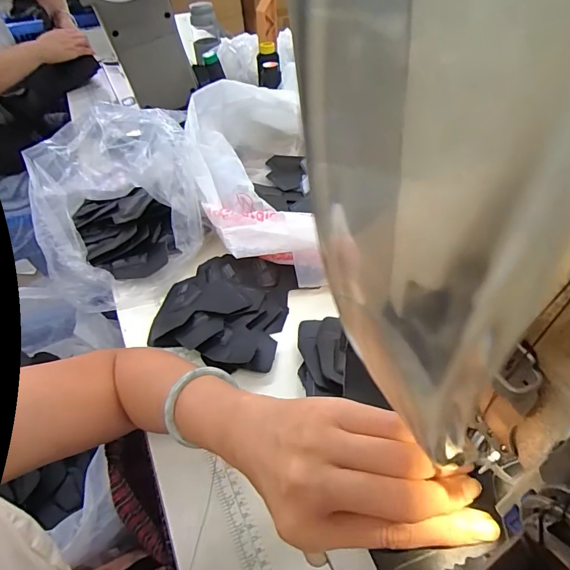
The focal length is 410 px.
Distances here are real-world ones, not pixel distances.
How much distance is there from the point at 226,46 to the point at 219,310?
0.800 metres

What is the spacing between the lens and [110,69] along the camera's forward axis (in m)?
1.172

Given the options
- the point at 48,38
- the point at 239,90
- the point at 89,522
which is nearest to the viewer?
the point at 89,522

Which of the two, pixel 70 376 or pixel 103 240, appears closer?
pixel 70 376

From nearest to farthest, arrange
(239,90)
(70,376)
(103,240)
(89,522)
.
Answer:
(70,376)
(89,522)
(103,240)
(239,90)

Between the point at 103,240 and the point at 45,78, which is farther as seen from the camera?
the point at 45,78

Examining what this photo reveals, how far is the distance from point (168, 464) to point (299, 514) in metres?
0.259

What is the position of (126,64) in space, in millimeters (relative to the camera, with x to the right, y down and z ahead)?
(-336, -469, 871)

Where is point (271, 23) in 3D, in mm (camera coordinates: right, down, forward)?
(-33, -633, 992)

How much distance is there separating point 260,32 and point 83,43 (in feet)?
1.505

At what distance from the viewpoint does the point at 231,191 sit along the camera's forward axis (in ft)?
1.829

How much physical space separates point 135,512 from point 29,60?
1.002 m

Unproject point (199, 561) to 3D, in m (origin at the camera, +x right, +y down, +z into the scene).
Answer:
(-0.071, 0.229, 0.340)

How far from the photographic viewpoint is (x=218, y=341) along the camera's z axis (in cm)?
46.3

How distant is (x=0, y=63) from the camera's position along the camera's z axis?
904 mm

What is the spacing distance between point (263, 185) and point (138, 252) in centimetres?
26.8

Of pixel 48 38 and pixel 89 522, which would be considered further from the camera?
pixel 48 38

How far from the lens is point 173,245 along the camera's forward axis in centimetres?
57.9

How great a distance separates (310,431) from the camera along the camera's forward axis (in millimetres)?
188

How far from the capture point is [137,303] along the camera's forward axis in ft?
1.784

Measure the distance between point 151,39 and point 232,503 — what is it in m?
0.844

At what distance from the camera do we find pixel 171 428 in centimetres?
30.7

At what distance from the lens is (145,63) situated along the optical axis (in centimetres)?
87.7
